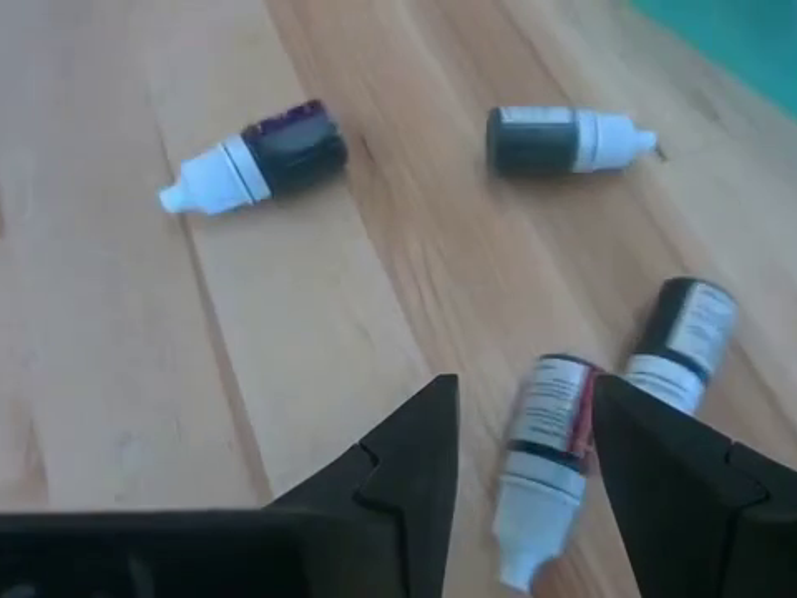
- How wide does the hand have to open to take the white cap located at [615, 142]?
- 1.5 centimeters
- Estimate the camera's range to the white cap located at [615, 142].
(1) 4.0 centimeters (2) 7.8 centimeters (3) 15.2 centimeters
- 3
